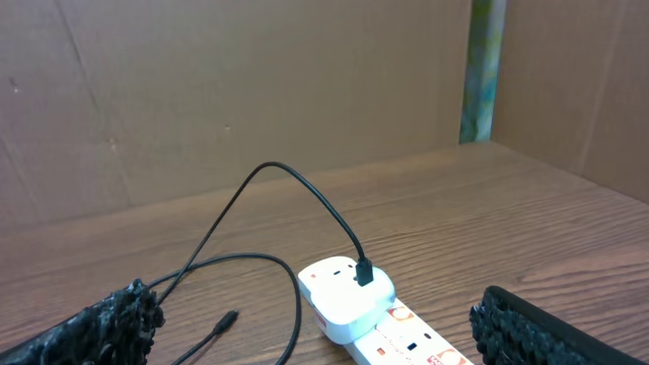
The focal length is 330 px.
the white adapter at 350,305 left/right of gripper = Right.
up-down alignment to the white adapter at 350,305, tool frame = Down by 13 cm.
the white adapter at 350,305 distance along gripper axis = 13 cm.
